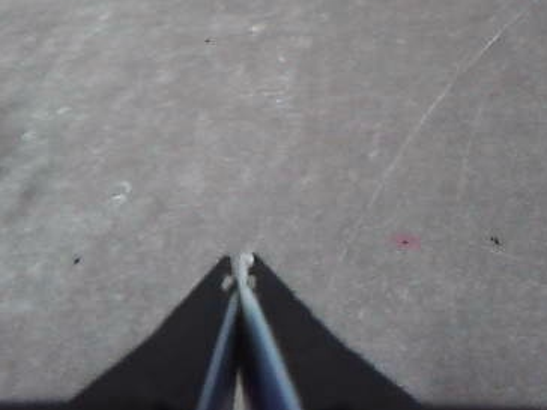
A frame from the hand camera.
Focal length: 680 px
From the lens, the spot at pixel 331,286 is about 29 centimeters away.
In this image, the depth of the spot at pixel 481,257 is roughly 29 centimeters.
The spot at pixel 456,344 sits 26 centimeters from the camera.
The depth of the spot at pixel 113,395 is 8 centimeters.
The image puts the spot at pixel 510,197 at a depth of 31 centimeters.
Measured in 3D, the distance from the spot at pixel 331,286 to the spot at pixel 92,361 is 10 centimeters.
Seen from the camera, of the spot at pixel 173,403 and the spot at pixel 92,361 the further one is the spot at pixel 92,361.
Straight-line distance, the spot at pixel 173,403 to the spot at pixel 481,257: 23 centimeters.
